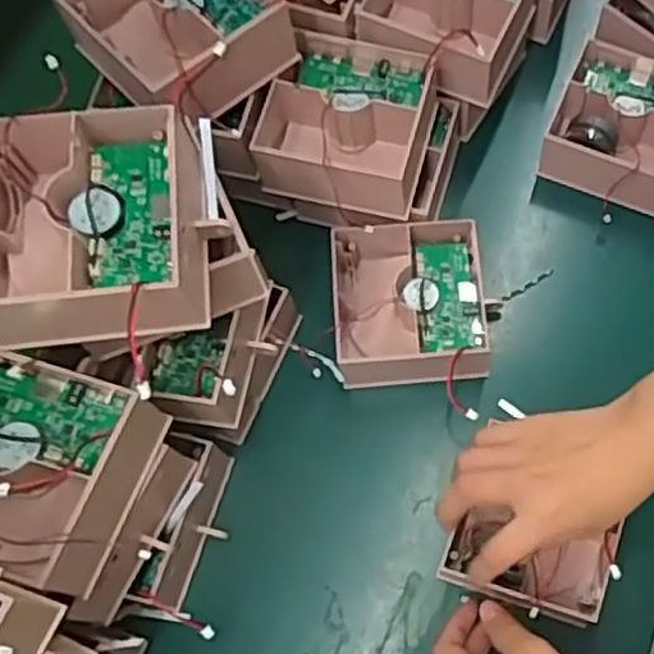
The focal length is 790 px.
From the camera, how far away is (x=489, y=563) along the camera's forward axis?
1.350 ft

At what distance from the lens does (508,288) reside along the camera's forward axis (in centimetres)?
57.1

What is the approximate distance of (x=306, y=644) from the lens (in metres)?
0.50

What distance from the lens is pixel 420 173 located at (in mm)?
600

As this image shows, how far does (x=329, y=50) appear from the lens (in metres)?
0.56

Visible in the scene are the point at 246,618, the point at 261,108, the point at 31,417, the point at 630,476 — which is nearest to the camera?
the point at 630,476

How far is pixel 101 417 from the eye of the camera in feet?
1.42

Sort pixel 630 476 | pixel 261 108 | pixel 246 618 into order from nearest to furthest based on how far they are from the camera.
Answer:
pixel 630 476 < pixel 246 618 < pixel 261 108

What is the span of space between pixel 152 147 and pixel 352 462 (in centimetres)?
23.3

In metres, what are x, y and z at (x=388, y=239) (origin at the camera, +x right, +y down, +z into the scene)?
(0.048, -0.063, 0.584)

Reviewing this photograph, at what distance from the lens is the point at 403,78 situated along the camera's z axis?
550 millimetres

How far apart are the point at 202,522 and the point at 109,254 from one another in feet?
0.64

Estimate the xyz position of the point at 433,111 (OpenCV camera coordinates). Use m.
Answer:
(0.081, -0.158, 0.585)

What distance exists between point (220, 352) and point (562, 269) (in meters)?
0.26

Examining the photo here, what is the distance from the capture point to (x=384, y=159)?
0.57 m

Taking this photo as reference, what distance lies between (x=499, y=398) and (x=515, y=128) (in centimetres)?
23.7

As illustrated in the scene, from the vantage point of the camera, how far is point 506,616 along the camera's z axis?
0.43 m

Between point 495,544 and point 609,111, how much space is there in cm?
33.5

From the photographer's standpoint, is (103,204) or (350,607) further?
(350,607)

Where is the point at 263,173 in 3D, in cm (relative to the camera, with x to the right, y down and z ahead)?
(-3.7, -10.1, 54.9)

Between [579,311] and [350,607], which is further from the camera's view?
[579,311]

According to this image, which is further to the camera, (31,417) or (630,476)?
(31,417)

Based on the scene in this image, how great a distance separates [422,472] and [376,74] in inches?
10.78
